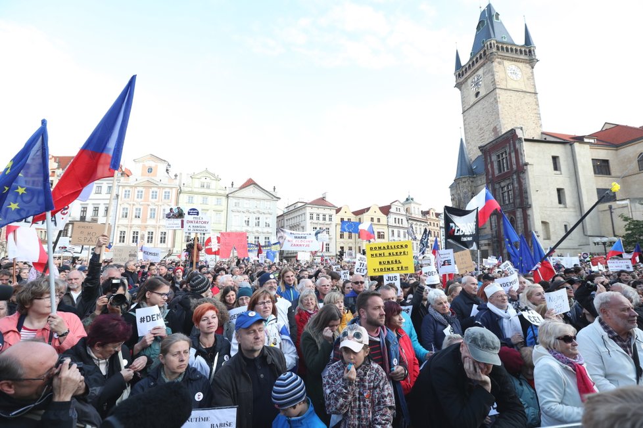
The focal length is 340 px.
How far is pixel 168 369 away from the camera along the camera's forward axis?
3.21m

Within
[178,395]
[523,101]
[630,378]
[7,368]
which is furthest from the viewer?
[523,101]

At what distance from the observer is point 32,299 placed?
3.53 meters

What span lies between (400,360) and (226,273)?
10.1 meters

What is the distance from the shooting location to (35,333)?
11.6ft

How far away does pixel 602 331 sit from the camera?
12.4ft

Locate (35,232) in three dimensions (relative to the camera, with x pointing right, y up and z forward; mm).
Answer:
(-6853, -450, 8219)

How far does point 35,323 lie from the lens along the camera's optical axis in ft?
11.8

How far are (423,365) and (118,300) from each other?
3685mm

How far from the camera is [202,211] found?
5584cm

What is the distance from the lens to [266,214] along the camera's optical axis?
60.5 meters

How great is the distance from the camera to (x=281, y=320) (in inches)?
188

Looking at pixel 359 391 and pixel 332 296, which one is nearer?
pixel 359 391

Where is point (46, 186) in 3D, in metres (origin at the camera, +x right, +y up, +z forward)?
(-3.33, 0.34, 4.15)

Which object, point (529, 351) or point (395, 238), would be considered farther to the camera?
point (395, 238)

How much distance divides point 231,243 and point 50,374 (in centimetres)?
1997

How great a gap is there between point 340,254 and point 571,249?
2574 centimetres

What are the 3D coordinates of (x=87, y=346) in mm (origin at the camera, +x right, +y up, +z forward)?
(-2117, -1206, 3104)

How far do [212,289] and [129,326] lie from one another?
654 cm

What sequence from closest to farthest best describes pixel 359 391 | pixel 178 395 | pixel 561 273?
pixel 178 395, pixel 359 391, pixel 561 273

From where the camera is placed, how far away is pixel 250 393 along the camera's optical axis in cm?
316

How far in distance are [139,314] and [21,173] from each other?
2.44 meters

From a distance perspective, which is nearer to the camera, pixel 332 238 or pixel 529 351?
pixel 529 351
